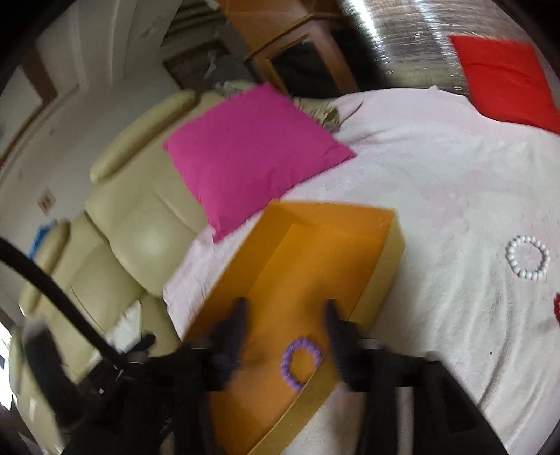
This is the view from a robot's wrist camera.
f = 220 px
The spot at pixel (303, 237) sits thirty-four centimetres from the camera.
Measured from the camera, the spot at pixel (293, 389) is twenty centimetres away.
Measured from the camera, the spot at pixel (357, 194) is thirty-five centimetres away.
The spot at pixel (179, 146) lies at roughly forty-eight centimetres from the camera.
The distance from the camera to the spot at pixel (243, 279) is thirty-two centimetres.
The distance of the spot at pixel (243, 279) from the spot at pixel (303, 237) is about eleven centimetres.
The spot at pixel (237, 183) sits forty-five centimetres from the camera.
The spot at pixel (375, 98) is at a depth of forty-seven centimetres.
